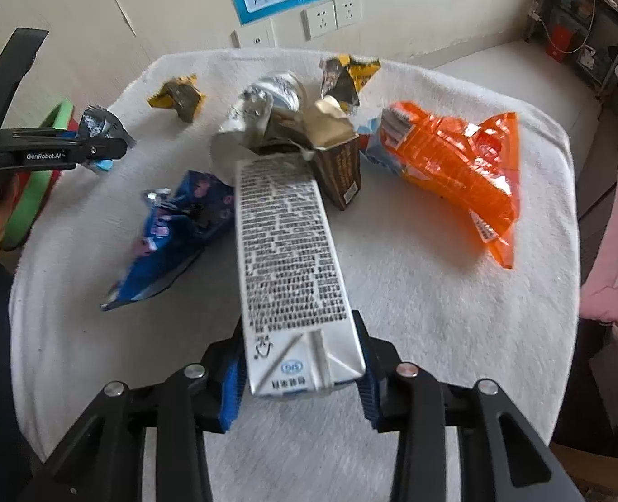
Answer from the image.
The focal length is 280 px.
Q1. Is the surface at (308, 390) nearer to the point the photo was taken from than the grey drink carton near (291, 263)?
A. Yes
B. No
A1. A

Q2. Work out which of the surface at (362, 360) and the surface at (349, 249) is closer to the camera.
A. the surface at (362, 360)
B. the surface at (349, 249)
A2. A

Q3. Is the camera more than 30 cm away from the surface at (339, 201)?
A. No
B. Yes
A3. A

